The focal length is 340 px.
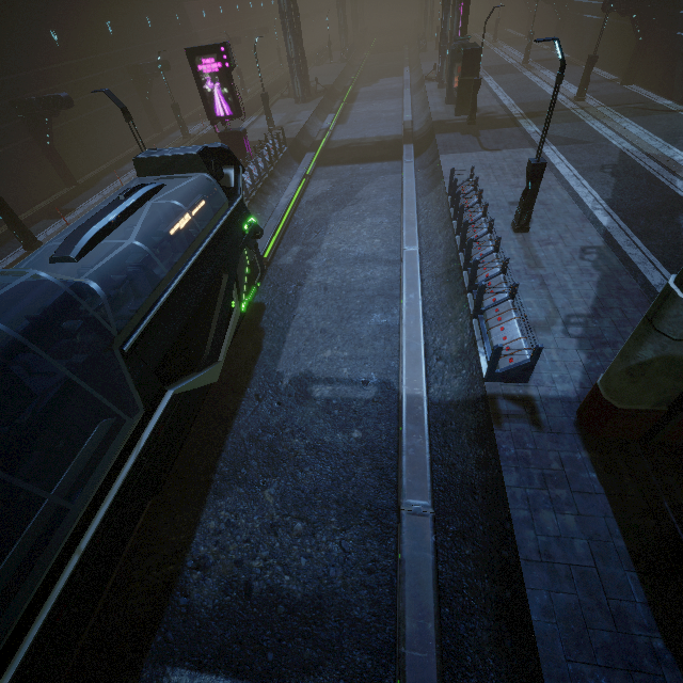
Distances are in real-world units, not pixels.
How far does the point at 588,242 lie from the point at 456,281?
4937mm

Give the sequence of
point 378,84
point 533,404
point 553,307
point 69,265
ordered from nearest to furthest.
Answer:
point 533,404
point 553,307
point 69,265
point 378,84

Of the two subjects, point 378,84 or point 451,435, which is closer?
point 451,435

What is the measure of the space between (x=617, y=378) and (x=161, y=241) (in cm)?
1102

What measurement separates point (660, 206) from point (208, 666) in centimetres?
1981

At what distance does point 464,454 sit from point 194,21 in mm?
51694

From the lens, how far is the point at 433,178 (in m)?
18.9

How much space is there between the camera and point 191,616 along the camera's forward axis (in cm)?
677

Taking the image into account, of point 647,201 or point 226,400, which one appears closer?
point 226,400

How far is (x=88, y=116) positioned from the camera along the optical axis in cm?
2478

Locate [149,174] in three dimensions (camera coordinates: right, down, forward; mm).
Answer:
(-5241, -4570, 9344)

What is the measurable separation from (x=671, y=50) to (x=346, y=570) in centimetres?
3469

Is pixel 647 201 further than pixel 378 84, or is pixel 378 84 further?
pixel 378 84

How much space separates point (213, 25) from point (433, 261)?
48.6 m

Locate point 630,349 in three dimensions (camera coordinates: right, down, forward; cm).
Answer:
(495, 14, 586)

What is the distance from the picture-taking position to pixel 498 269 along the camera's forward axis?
1045 cm

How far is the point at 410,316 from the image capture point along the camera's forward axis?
1103cm

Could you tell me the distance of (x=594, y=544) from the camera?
5.94 metres

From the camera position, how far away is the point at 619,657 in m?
4.96

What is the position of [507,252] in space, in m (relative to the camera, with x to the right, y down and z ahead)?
(5.96, -3.20, 12.27)

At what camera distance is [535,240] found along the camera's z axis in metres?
12.6

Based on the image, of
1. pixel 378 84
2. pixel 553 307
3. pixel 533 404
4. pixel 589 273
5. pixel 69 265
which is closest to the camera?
pixel 533 404

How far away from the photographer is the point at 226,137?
2002 cm
